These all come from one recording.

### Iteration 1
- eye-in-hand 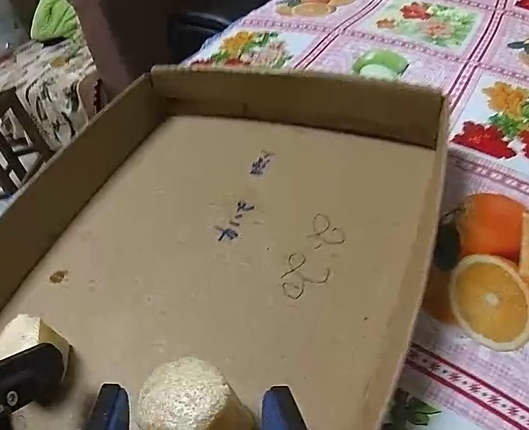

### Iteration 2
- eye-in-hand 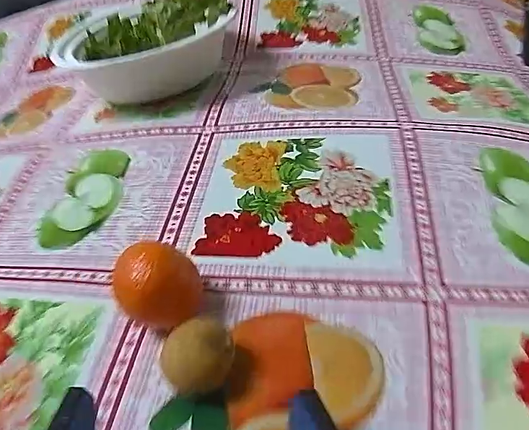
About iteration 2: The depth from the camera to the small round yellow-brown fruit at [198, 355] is 141 mm.
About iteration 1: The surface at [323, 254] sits 202 mm from the camera.
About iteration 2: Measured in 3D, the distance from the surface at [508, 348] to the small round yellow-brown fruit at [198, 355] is 120 mm.
